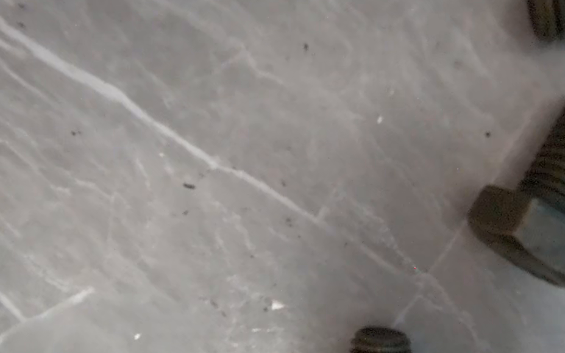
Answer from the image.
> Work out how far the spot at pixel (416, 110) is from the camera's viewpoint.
8.6 cm
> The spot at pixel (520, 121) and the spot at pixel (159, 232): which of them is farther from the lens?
The spot at pixel (159, 232)
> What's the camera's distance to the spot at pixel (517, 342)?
8.1 cm
